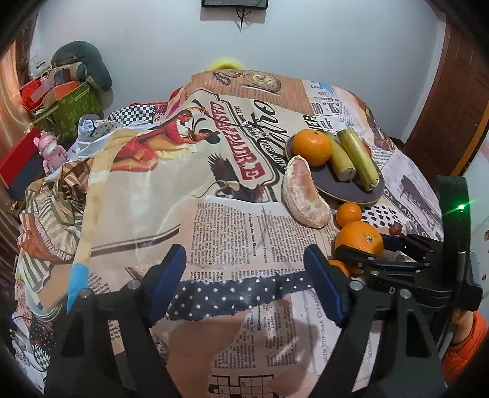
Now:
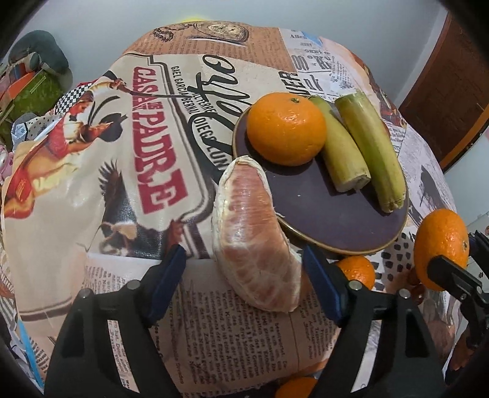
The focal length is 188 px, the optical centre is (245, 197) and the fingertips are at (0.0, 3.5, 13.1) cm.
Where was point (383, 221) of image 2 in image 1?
[367, 196]
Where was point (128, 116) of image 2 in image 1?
[220, 132]
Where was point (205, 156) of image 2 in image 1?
[271, 158]
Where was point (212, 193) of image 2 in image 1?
[277, 174]
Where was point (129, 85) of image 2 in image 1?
[210, 113]
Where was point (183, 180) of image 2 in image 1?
[262, 167]
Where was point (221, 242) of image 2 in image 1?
[288, 186]
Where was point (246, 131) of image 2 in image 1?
[292, 147]
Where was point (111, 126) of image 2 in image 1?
[211, 135]
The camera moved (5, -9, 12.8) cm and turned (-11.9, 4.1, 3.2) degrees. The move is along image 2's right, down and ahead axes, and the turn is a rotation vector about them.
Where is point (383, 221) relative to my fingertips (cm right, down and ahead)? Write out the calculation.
Same point in image 1: (367, 196)
Lens distortion: too large to triangulate
Depth by eye ~ 13.6 cm
Right of the camera ~ 12.6 cm
Down from the camera ~ 2.2 cm
From the fingertips = (right, down, depth) - fingertips = (12.6, 2.2, 13.6) - (0.0, 3.5, 13.1) = (12.6, -1.3, 0.5) cm
Would the fingertips close on that exact spot? no
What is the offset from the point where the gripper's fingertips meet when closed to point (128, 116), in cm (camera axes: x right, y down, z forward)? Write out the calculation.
Same point in image 1: (220, 132)
Lens distortion: too large to triangulate
Depth by eye ~ 15.9 cm
Right of the camera ~ -12.4 cm
Down from the camera ~ -8.6 cm
From the fingertips = (right, down, depth) - fingertips = (-12.4, -8.6, 15.9) - (0.0, 3.5, 13.1) = (-12.4, -12.1, 2.8) cm
Would the fingertips close on that exact spot? no
